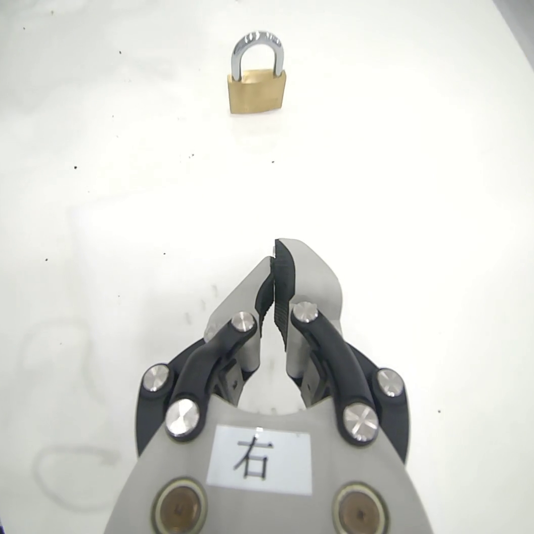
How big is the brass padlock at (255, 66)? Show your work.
Real size ~ 5.9 cm
Edge pixels: (254, 32), (258, 112)
Size in the image = sqrt((258 - 254)**2 + (112 - 32)**2) = 80 px
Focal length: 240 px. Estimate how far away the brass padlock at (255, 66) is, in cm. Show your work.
Depth = focal length * real size / size in the image = 240 * 5.9 / 80 = 17.7 cm
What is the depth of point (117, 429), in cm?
15.5
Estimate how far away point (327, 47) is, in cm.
22.6
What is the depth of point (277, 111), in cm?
20.8
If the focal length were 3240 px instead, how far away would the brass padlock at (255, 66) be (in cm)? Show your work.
Depth = focal length * real size / size in the image = 3240 * 5.9 / 80 = 238.9 cm
